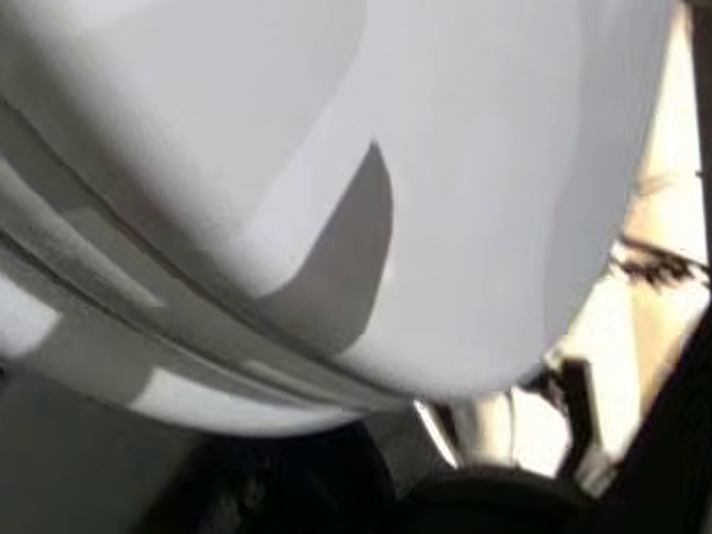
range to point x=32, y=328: 153mm.
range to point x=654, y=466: 401mm.
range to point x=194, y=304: 161mm.
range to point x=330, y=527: 647mm.
